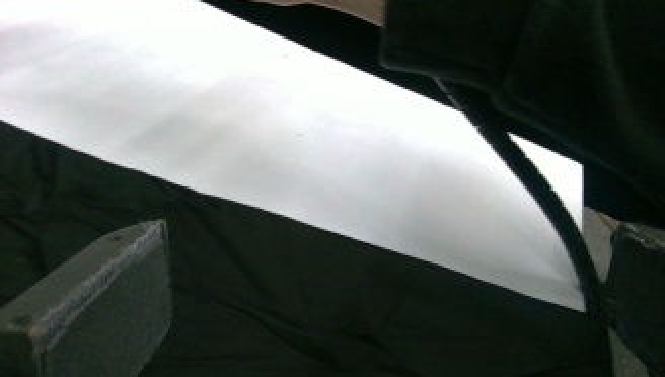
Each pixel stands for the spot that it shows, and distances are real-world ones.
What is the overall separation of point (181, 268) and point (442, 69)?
140 mm

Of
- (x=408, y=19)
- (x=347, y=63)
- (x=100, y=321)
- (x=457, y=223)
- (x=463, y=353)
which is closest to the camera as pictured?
(x=100, y=321)

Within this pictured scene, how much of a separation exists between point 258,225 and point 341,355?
0.078 m

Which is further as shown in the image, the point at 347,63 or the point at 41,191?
the point at 347,63

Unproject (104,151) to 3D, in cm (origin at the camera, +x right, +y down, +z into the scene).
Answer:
(-12.3, -2.0, 24.2)

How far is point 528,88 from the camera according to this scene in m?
0.166

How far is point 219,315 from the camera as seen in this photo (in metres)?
0.184

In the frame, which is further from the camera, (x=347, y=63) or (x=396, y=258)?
(x=347, y=63)

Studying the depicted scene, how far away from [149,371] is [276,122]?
0.586ft

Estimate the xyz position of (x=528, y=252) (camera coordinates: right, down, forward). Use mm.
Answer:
(118, 38, 259)

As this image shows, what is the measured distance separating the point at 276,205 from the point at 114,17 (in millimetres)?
227

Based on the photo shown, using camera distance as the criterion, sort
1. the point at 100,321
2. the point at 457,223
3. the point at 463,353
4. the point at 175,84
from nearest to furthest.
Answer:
the point at 100,321
the point at 463,353
the point at 457,223
the point at 175,84

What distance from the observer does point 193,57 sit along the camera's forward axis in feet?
1.094

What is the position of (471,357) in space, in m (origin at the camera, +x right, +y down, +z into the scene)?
(0.063, 0.077, 0.195)

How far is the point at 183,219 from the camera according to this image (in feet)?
0.709

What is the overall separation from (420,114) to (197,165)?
182mm

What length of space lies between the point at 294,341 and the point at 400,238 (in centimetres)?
8.8

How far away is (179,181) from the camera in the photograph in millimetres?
238

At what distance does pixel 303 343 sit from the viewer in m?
0.183

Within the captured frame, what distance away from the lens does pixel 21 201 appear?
0.658ft

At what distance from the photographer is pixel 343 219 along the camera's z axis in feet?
0.799

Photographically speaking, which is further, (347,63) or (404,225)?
(347,63)

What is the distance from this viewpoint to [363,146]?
299 mm
